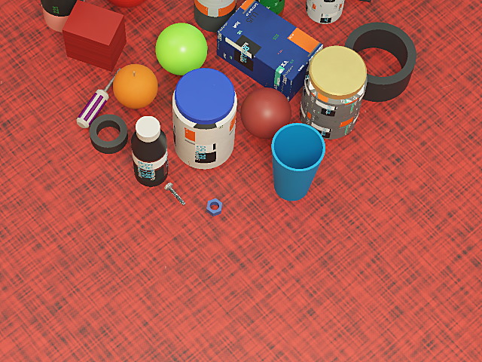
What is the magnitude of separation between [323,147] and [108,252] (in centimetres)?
30.9

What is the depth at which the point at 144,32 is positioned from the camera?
5.327 feet

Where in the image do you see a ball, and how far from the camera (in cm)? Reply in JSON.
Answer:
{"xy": [265, 112], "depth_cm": 150.2}

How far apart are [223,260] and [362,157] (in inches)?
9.54

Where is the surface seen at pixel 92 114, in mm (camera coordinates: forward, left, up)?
(1545, 201, 90)

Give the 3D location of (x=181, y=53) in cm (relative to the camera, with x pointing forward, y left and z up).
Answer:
(153.8, 8.0, 17.1)

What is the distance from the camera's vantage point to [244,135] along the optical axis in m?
1.560

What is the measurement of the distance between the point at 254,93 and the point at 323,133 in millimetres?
110

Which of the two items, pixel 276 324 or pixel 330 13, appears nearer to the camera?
pixel 276 324

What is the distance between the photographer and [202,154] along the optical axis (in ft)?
4.892

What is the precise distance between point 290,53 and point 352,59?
0.107m

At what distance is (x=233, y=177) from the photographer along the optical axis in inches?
60.33

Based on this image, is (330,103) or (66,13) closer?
(330,103)

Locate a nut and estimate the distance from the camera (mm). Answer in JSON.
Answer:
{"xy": [214, 203], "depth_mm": 1510}

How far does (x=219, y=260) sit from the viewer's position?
1.481m

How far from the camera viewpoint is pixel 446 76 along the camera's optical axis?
1612 millimetres

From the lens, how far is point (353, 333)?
1.446 m

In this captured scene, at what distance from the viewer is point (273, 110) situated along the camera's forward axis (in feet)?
4.933
